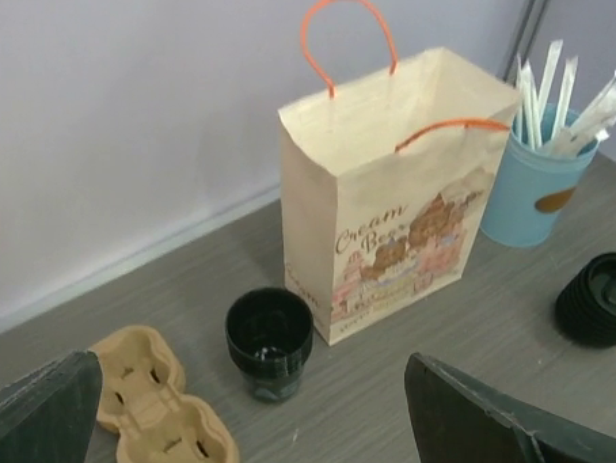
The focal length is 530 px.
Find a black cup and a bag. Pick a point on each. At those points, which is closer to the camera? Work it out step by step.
Black cup: pixel (269, 322), depth ≈ 59.6 cm
Bag: pixel (390, 156), depth ≈ 46.1 cm
Depths: 46.1 < 59.6
Closer to the camera: bag
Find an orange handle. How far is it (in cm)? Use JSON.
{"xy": [323, 3], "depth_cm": 63.3}
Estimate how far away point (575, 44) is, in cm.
84.6
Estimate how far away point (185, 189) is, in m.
0.76
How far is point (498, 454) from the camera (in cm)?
9.4
